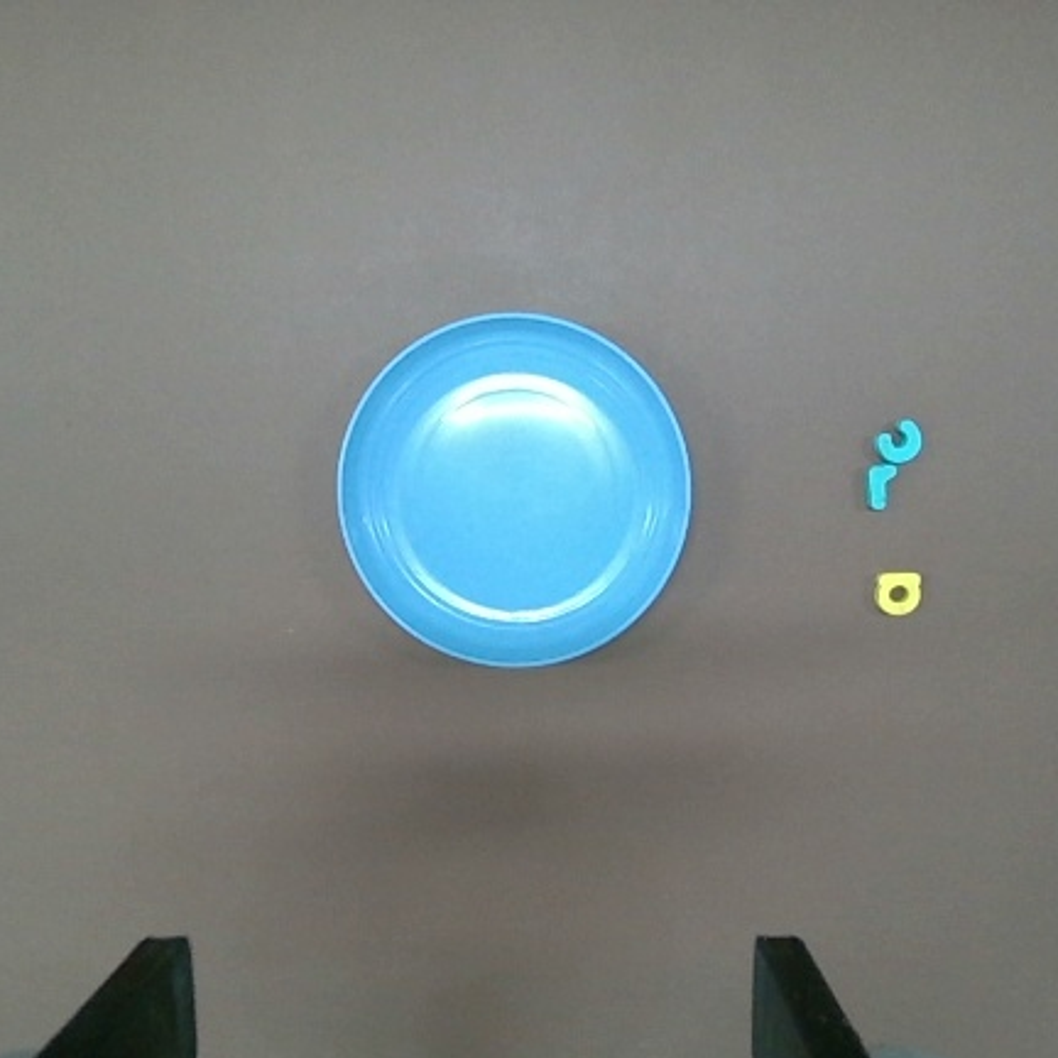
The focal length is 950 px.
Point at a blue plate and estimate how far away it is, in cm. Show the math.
Position in the image: (515, 483)
Edge pixels: (339, 489), (689, 489)
Size in pixels = 689 - 339 = 350 px
True size ≈ 19.7 cm
Depth = focal length · true size / size in pixels = 950 · 19.7 / 350 = 53.5 cm
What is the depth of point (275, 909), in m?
0.601
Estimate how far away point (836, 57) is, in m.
0.510
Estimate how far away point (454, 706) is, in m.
0.576
